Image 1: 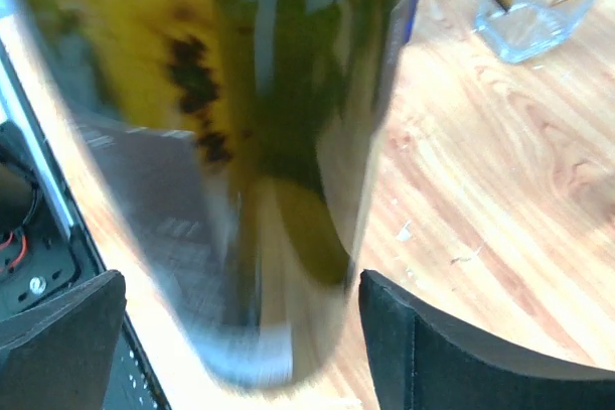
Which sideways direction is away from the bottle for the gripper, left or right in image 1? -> Left.
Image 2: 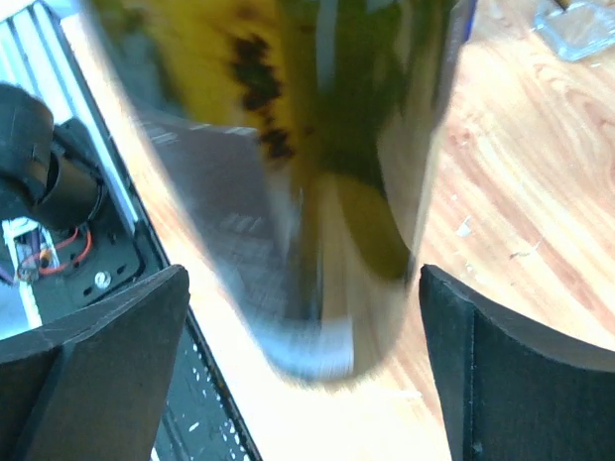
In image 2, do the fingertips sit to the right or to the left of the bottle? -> Left.
